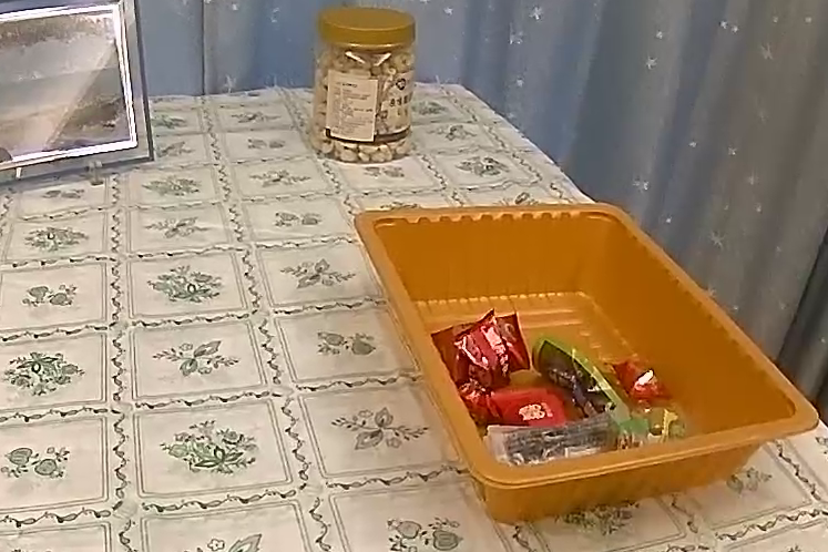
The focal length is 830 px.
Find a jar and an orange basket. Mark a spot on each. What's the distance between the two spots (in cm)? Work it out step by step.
Jar: pixel (365, 59), depth ≈ 73.8 cm
Orange basket: pixel (581, 274), depth ≈ 62.0 cm
Difference in the image plane ≈ 27.3 cm
Depth difference = 73.8 - 62.0 = 11.8 cm
Distance = sqrt(difference in the image plane^2 + depth difference^2) = sqrt(27.3^2 + 11.8^2) = 29.7 cm
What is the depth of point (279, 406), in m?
0.498
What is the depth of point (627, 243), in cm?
58.5
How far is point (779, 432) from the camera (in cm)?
40.6
